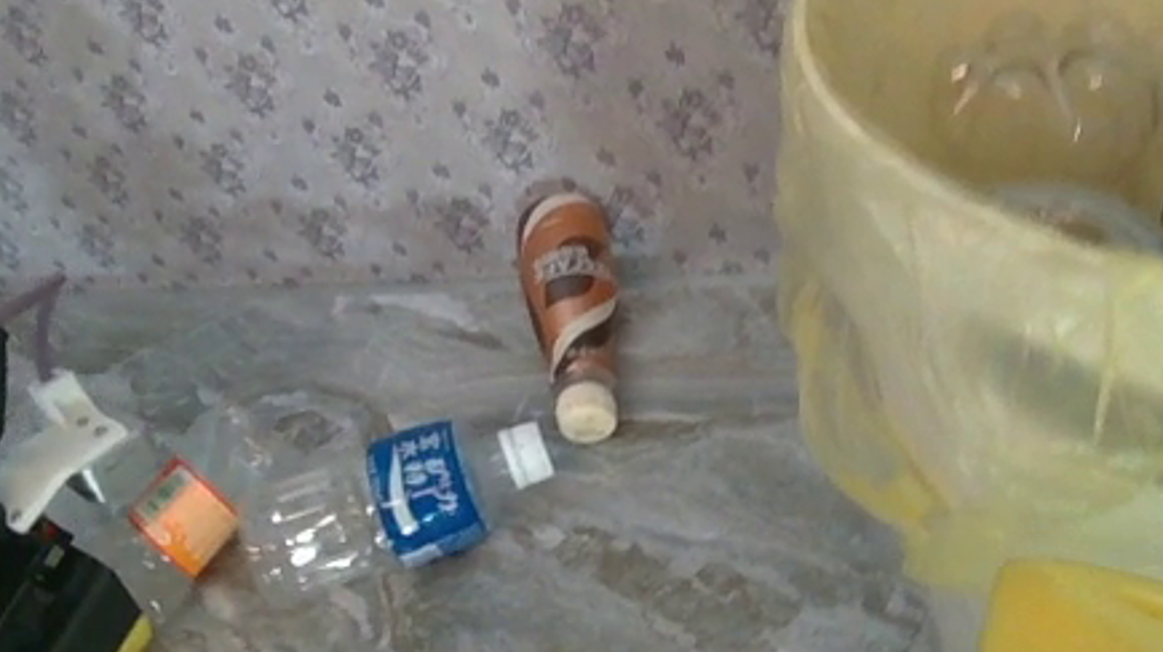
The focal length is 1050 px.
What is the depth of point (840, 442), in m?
0.277
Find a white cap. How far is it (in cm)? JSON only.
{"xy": [589, 412], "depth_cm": 55.9}
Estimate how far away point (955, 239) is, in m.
0.194
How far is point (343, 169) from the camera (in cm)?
73.4
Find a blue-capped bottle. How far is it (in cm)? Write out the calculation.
Position in the image: (405, 503)
Edges: (377, 438), (417, 565)
Size in the image = √((417 - 377)² + (565 - 438)²) = 133 px
Actual size ≈ 6.6 cm
Depth = focal length · actual size / size in the image = 1050 · 6.6 / 133 = 52.1 cm
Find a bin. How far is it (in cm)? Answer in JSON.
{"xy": [1022, 391], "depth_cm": 19.8}
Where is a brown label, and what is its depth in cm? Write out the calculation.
Position in the image: (570, 289)
Edges: (522, 291), (614, 277)
Size in the image = √((614 - 522)² + (291 - 277)²) = 93 px
Actual size ≈ 5.5 cm
Depth = focal length · actual size / size in the image = 1050 · 5.5 / 93 = 62.1 cm
